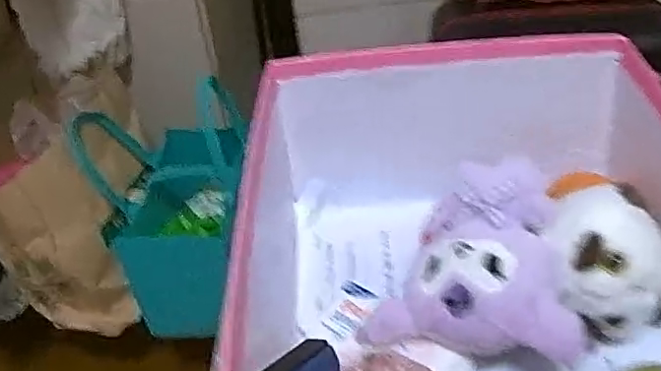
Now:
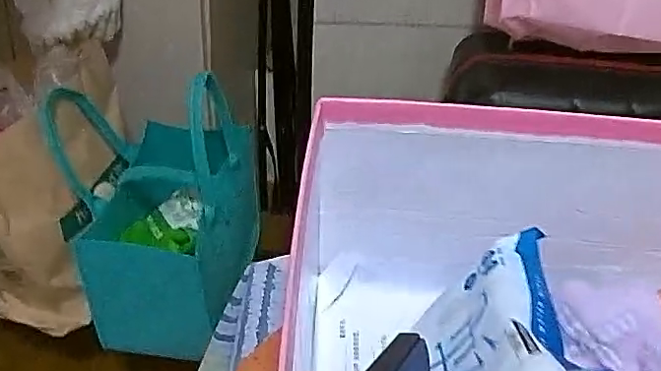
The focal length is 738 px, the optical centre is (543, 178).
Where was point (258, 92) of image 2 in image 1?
hidden
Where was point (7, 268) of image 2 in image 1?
[59, 280]
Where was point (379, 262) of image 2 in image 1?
[344, 186]
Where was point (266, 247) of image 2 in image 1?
hidden
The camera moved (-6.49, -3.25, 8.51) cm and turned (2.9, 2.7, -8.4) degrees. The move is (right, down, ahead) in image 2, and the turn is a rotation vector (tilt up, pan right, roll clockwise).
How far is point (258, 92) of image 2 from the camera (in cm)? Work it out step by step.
Match in image 1: hidden, so can't triangulate
Depth by eye ≈ 125.9 cm
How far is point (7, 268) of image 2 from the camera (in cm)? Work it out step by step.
Match in image 1: (59, 280)
Lens distortion: too large to triangulate
Depth by eye ≈ 77.7 cm
